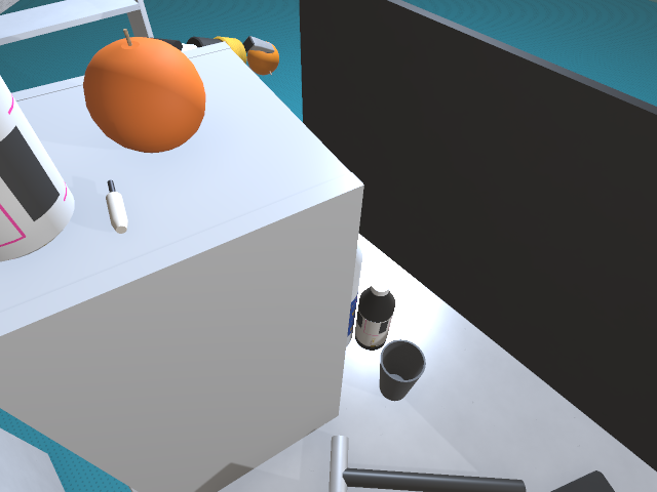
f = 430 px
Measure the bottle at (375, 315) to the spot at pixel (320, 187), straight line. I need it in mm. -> 419mm
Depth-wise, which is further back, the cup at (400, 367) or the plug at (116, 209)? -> the cup
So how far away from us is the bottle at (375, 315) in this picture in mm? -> 694mm
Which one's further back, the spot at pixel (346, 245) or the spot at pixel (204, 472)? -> the spot at pixel (204, 472)
